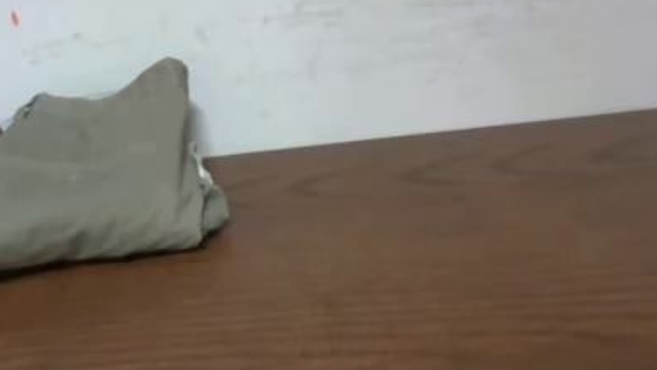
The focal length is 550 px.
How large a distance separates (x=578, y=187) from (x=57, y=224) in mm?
445

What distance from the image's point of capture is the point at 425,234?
450 mm

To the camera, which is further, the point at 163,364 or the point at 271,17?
the point at 271,17

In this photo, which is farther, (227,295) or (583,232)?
(583,232)

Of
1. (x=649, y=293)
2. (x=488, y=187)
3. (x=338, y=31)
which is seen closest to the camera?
(x=649, y=293)

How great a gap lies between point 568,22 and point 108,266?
52.7 cm

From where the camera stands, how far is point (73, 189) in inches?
16.30

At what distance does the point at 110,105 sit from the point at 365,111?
0.27 metres

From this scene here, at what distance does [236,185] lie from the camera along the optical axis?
1.789 ft

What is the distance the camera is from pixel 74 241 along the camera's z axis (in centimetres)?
40.7

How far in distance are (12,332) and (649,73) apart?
692 millimetres

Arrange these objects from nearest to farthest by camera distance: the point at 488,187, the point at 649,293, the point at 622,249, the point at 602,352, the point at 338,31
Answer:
1. the point at 602,352
2. the point at 649,293
3. the point at 622,249
4. the point at 488,187
5. the point at 338,31

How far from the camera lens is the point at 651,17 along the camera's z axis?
2.050 feet

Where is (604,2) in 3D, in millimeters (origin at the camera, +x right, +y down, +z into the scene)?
(289, -191, 609)

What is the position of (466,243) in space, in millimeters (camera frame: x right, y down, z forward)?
(108, 47, 438)

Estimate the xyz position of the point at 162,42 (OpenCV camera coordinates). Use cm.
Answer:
(-16.8, -14.2, 55.1)

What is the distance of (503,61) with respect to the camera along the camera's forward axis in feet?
2.03

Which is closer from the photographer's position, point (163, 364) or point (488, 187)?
point (163, 364)

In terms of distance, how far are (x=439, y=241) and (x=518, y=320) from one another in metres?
0.10

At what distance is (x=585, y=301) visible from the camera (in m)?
0.37

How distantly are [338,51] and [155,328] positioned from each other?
1.148ft

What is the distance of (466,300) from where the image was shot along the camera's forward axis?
14.73 inches

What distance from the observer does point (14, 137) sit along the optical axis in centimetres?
45.1
